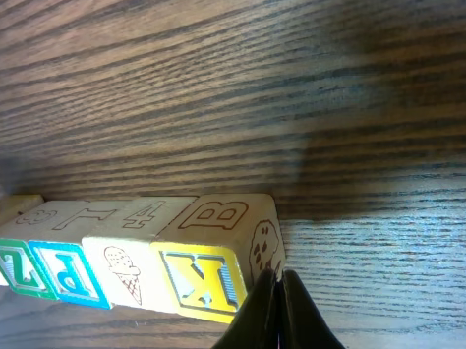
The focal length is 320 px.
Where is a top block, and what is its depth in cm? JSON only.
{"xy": [217, 245], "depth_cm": 8.5}
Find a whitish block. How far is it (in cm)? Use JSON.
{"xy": [117, 250], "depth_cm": 9.9}
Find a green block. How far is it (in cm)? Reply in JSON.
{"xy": [8, 251], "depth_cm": 12.4}
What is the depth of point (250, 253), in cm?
9.0
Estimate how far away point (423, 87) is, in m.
0.08
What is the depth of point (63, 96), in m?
0.12
